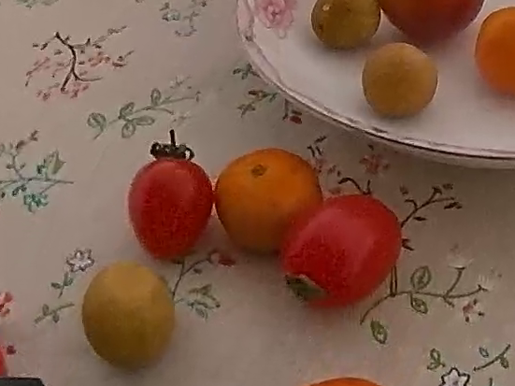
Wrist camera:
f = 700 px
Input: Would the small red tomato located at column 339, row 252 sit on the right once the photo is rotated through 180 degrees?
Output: no
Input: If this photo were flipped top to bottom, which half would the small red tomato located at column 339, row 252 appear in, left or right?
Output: right
